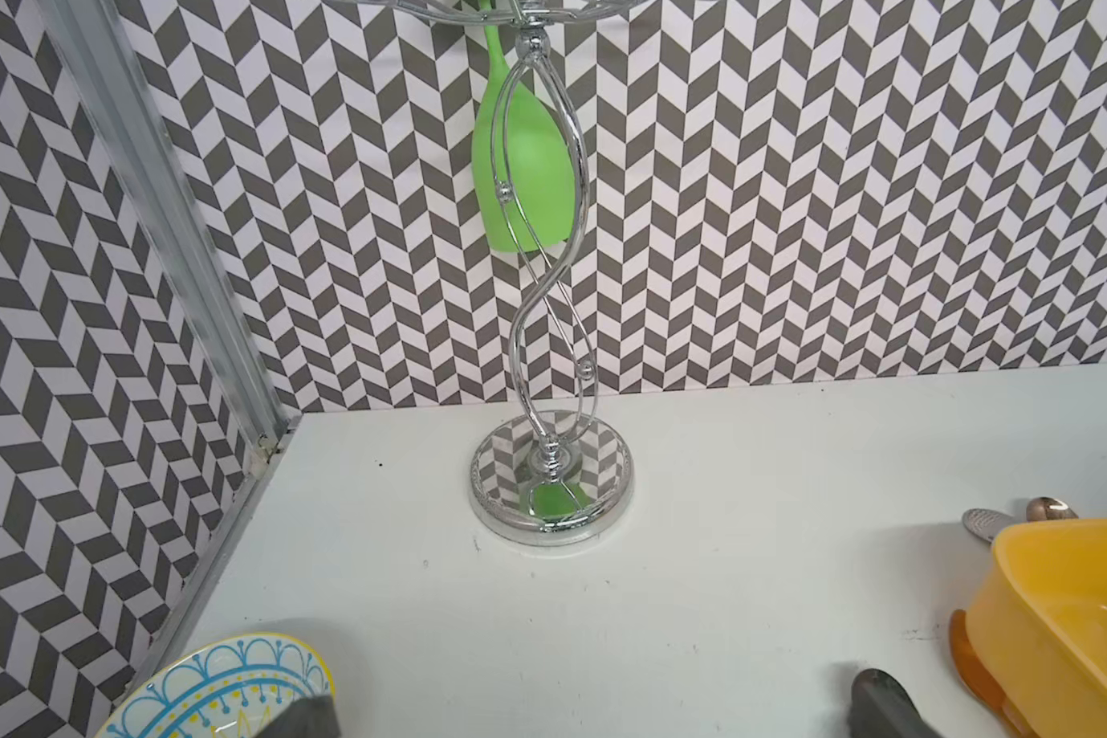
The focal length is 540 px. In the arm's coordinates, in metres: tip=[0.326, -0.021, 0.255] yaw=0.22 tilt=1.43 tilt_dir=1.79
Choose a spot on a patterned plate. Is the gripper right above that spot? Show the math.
Patterned plate: at (184, 737)
Spot straight below the gripper: below the image
Gap right in the image ≈ -0.219 m
Gap up in the image ≈ 0.096 m
Image right, in the arm's axes = (cos(yaw), sin(yaw)) = (cos(0.22), sin(0.22)) = (0.976, 0.218)
Image up, in the arm's axes = (-sin(yaw), cos(yaw)) = (-0.218, 0.976)
Move = gap right × image right + gap up × image up = -0.219 × (0.976, 0.218) + 0.096 × (-0.218, 0.976) = (-0.235, 0.046) m
Target = tip + move = (0.326, -0.021) + (-0.235, 0.046) = (0.091, 0.025) m
Distance to move = √((-0.235)² + 0.046²) = 0.239 m
Lined up (within 0.02 m)? 0.239 ≥ 0.02, so no
